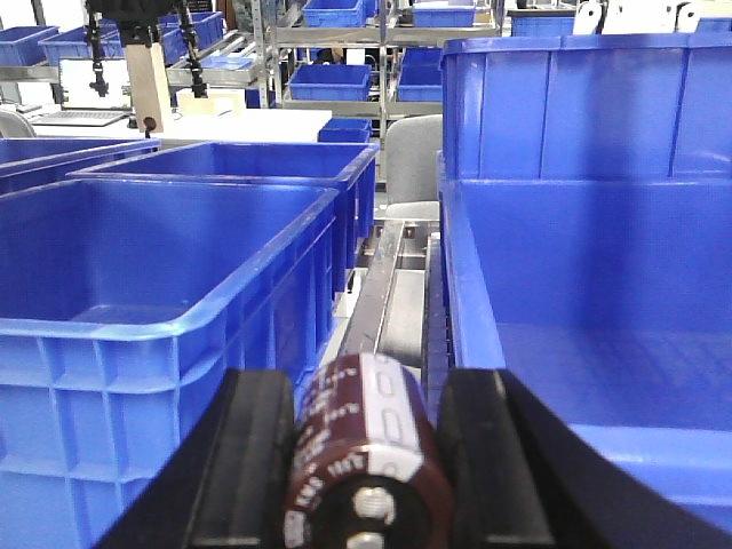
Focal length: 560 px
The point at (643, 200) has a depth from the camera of 56 centimetres.
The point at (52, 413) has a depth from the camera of 26 centimetres.
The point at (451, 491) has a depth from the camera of 9 centimetres.
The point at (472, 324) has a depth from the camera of 27 centimetres.
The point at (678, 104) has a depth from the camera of 56 centimetres.
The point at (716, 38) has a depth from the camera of 53 centimetres.
